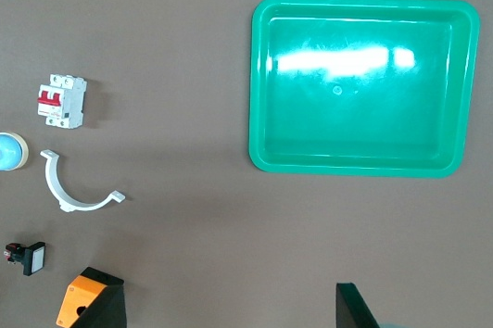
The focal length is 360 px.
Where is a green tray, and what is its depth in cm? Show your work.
Pixel: (361, 80)
Opposite edges: (251, 83), (471, 89)
Apparent span = √((471 - 251)² + (89 - 83)²) = 220 px
Actual span ≈ 33.0 cm
Depth = focal length × actual span / apparent span = 360 × 33.0 / 220 = 54.0 cm
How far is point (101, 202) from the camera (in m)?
0.61
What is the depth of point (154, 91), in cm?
57.7
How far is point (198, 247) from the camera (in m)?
0.62
